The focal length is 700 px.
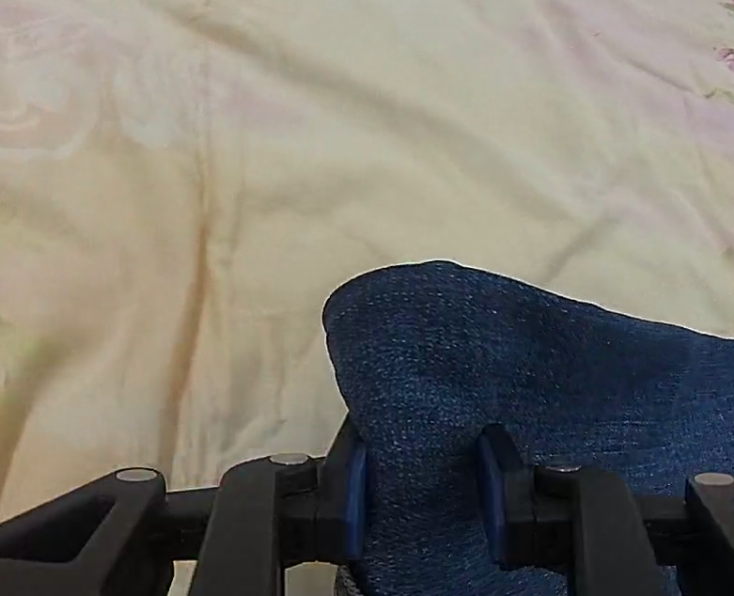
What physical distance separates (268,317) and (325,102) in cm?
11.2

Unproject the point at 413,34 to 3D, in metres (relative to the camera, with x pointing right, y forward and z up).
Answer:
(0.023, 0.355, 0.140)

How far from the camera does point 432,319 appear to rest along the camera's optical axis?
0.496 ft

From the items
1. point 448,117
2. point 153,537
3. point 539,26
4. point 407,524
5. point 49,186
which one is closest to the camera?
point 153,537

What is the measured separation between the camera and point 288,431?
223 millimetres

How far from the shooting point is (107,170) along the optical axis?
23.7cm

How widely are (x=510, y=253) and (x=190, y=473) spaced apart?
17.2 centimetres

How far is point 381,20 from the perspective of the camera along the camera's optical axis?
0.35 m

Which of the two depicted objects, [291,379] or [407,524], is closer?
[407,524]

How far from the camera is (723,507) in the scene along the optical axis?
0.271 feet

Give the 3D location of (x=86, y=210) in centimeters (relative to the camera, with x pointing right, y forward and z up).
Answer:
(-9.7, 22.6, 2.9)

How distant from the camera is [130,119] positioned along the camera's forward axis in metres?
0.25

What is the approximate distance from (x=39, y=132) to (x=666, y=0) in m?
0.52

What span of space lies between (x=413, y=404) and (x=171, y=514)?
0.06 m

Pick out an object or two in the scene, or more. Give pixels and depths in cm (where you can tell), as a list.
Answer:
- blue denim pants [579, 380]
- floral bed cover [241, 88]: 28.4 cm

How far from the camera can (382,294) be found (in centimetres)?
15.1

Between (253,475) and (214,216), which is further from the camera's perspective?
(214,216)

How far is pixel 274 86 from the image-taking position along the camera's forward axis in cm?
29.3
